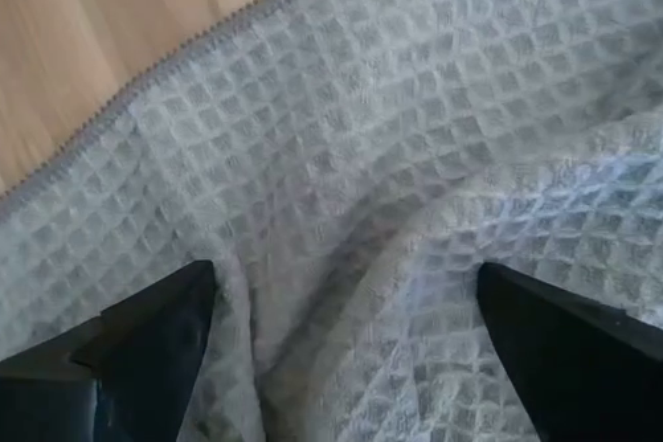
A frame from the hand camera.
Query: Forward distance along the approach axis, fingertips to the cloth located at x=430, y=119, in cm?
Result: 2.2 centimetres
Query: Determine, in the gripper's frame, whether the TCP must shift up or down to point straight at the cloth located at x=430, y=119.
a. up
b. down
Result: a
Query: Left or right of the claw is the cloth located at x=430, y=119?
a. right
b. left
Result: a
